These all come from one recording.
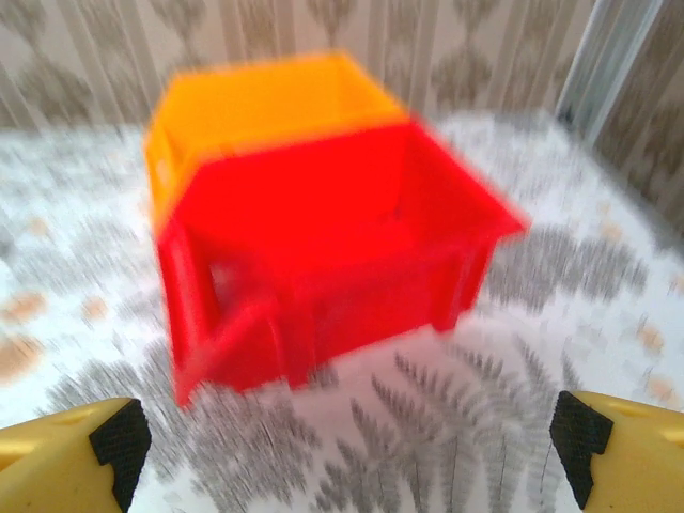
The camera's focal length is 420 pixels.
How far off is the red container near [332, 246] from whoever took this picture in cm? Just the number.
29.8
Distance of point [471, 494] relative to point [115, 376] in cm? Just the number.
19.1
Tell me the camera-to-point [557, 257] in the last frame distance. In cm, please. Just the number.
29.4
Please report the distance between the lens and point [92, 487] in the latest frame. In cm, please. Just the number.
7.5
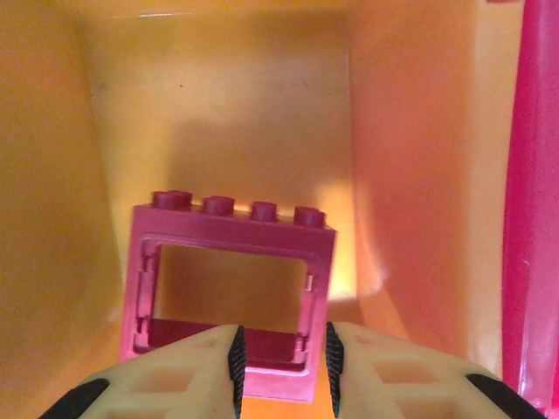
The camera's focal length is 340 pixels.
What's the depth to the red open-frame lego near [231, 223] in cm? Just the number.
10.7
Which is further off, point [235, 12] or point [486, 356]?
point [235, 12]
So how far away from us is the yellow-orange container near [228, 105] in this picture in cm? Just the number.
13.1
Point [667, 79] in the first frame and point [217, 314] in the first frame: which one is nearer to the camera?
point [217, 314] in the first frame
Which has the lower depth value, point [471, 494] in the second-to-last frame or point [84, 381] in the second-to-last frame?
point [471, 494] in the second-to-last frame
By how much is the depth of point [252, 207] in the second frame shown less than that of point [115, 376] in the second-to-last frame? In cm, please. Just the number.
11.5
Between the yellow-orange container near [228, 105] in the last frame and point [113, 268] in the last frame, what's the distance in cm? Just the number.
7.9
